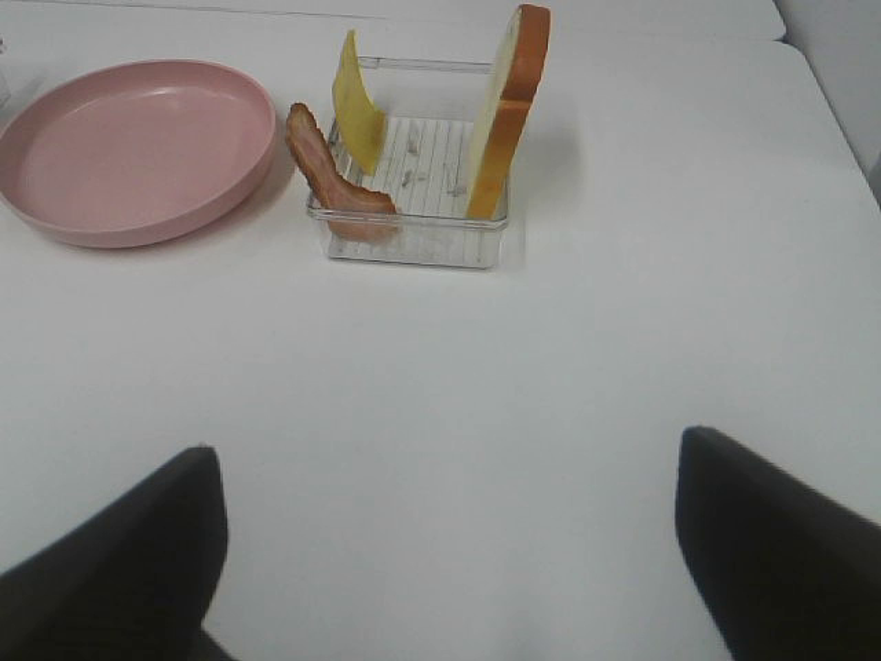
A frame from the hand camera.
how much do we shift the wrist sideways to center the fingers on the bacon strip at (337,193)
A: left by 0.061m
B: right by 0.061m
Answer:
A: left by 0.061m
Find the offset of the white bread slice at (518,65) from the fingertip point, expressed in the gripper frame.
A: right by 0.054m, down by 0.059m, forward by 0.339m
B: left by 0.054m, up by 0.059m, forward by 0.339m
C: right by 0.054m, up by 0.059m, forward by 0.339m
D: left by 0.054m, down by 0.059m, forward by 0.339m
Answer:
C: right by 0.054m, up by 0.059m, forward by 0.339m
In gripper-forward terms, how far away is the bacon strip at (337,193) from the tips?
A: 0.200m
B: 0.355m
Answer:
B: 0.355m
